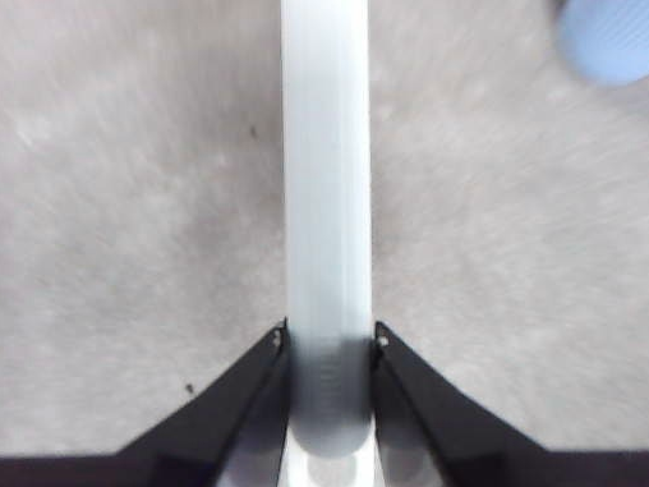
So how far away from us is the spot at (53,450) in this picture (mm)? Approx. 251 mm.
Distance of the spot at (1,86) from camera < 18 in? Yes.
